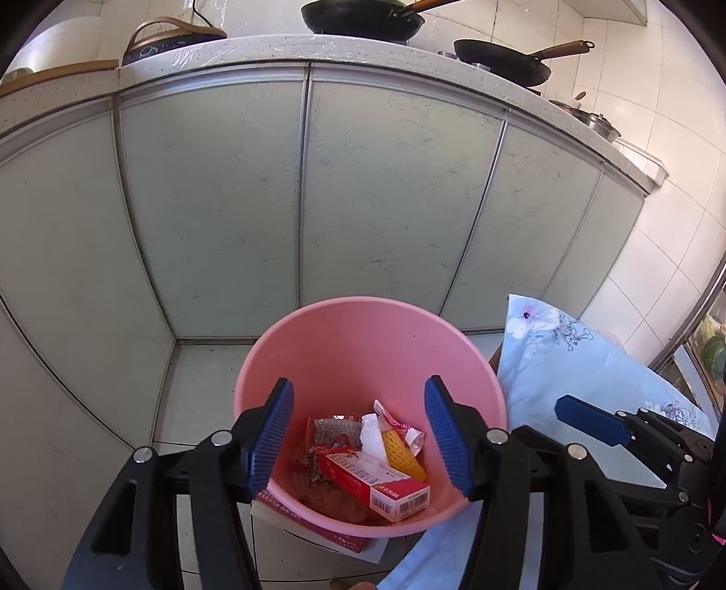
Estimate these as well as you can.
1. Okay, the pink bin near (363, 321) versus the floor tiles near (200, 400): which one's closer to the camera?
the pink bin
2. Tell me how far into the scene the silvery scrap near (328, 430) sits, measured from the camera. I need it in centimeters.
34.1 cm
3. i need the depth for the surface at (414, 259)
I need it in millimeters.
675 mm
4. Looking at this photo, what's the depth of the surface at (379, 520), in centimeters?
23.4 cm
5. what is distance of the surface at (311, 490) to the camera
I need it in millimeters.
282 mm
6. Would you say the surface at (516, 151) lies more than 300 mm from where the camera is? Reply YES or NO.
YES
